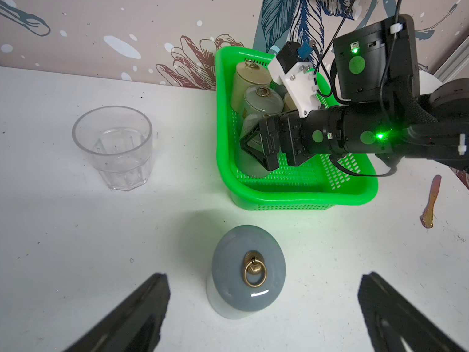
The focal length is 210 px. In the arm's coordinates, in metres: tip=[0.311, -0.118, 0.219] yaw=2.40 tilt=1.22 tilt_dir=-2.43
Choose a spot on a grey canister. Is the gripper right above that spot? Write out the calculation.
Grey canister: at (247, 275)
Where the gripper would land: (213, 329)
Gap right in the image ≈ 0.017 m
Gap up in the image ≈ 0.032 m
Image right, in the arm's axes = (cos(yaw), sin(yaw)) = (cos(2.40), sin(2.40)) = (-0.737, 0.675)
Image up, in the arm's axes = (-sin(yaw), cos(yaw)) = (-0.675, -0.737)
Move = gap right × image right + gap up × image up = 0.017 × (-0.737, 0.675) + 0.032 × (-0.675, -0.737) = (-0.034, -0.012) m
New position = tip + move = (0.311, -0.118) + (-0.034, -0.012) = (0.277, -0.130) m
Distance to move = √((-0.034)² + (-0.012)²) = 0.036 m
Lined up (within 0.02 m)? 0.036 ≥ 0.02, so no
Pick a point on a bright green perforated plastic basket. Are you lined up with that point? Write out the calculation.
Bright green perforated plastic basket: at (313, 186)
Where the gripper would land: (213, 329)
Gap right in the image ≈ 0.163 m
Gap up in the image ≈ 0.221 m
Image right, in the arm's axes = (cos(yaw), sin(yaw)) = (cos(2.40), sin(2.40)) = (-0.737, 0.675)
Image up, in the arm's axes = (-sin(yaw), cos(yaw)) = (-0.675, -0.737)
Move = gap right × image right + gap up × image up = 0.163 × (-0.737, 0.675) + 0.221 × (-0.675, -0.737) = (-0.269, -0.053) m
New position = tip + move = (0.311, -0.118) + (-0.269, -0.053) = (0.042, -0.171) m
Distance to move = √((-0.269)² + (-0.053)²) = 0.274 m
Lined up (within 0.02 m)? 0.274 ≥ 0.02, so no
